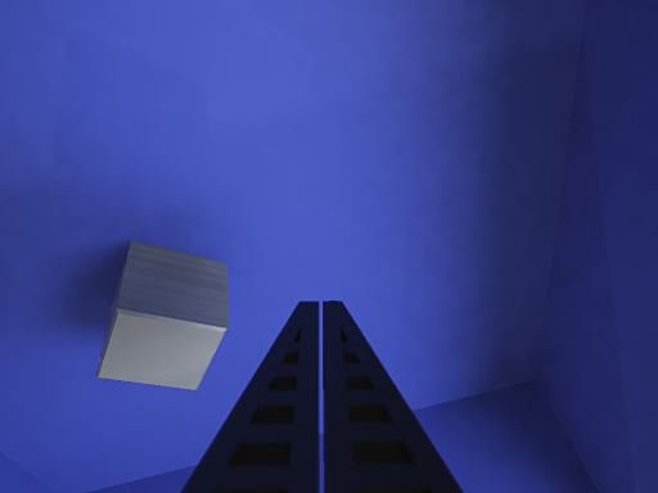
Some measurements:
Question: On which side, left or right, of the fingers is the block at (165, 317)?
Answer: left

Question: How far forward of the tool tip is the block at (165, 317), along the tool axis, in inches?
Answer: approximately 0.8 inches

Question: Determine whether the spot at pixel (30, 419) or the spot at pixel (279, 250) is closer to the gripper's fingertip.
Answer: the spot at pixel (279, 250)

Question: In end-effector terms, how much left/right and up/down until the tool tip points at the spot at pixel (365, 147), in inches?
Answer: 0.5 inches right / 1.3 inches up

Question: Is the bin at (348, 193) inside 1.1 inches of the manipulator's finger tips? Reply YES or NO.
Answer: NO

